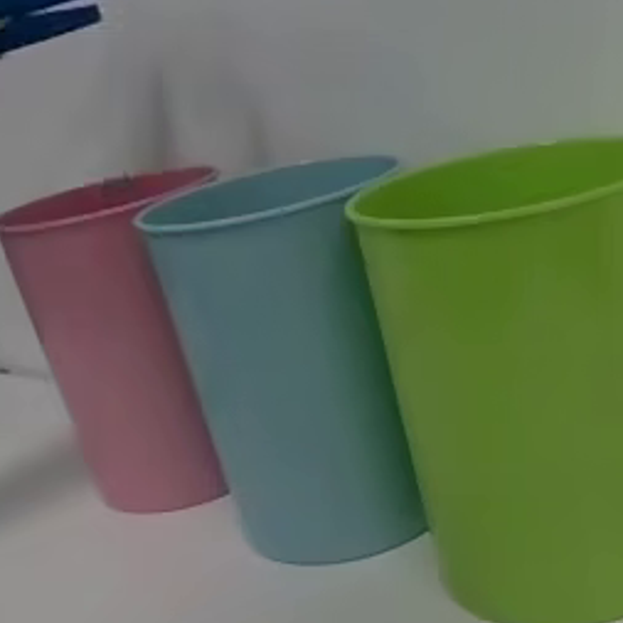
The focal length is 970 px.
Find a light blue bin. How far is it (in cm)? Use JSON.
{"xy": [294, 360], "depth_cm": 54.0}
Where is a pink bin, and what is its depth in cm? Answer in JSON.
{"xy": [107, 350], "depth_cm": 65.7}
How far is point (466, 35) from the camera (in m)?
0.580
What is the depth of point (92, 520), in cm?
72.8
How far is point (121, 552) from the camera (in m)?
0.675
